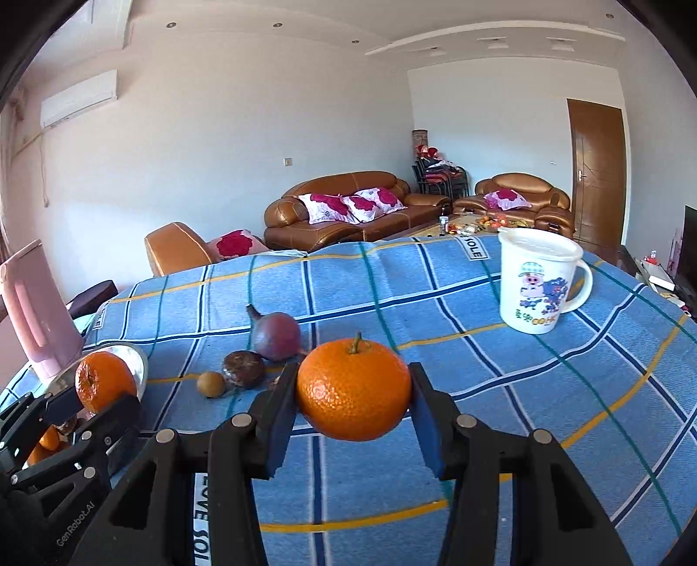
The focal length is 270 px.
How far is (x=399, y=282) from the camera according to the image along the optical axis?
13.01 inches

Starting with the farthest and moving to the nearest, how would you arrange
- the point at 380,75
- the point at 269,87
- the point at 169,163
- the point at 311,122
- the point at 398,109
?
the point at 398,109
the point at 380,75
the point at 311,122
the point at 269,87
the point at 169,163

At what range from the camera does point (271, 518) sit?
117 mm

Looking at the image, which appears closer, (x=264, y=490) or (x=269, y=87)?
(x=264, y=490)

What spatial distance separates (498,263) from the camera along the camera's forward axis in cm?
33.1

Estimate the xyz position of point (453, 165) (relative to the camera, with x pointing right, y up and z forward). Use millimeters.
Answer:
(1552, 2048, 3489)

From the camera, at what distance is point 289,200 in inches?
96.12

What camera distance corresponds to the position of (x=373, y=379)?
93 mm

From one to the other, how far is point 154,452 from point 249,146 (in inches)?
112.08

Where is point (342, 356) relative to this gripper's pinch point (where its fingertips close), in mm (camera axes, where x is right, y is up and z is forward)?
(-5, 15, -29)

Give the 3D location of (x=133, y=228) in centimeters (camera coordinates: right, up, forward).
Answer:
(-188.1, 61.5, 168.4)

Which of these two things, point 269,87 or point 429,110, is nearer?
point 269,87

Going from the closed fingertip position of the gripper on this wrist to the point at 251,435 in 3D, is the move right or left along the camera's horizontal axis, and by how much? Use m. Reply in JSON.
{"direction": "left", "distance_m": 0.031}

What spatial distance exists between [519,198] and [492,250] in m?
3.119

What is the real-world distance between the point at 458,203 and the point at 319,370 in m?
3.473

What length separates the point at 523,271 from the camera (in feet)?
0.724

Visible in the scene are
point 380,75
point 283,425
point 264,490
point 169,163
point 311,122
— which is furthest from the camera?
point 380,75

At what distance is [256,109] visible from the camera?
2.109m

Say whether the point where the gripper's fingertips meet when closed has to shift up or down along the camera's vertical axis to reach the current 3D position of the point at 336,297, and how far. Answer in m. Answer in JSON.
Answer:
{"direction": "up", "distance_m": 0.040}

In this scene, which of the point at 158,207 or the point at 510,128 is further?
the point at 510,128

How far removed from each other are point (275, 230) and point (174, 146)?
1333 mm

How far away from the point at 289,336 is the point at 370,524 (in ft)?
0.580

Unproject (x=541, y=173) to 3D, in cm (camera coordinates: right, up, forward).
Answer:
(268.1, 178.2, 276.7)

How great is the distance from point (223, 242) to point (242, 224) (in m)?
0.680

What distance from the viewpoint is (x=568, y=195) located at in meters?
2.601

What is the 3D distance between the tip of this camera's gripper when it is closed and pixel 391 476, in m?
0.081

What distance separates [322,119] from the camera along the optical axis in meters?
2.665
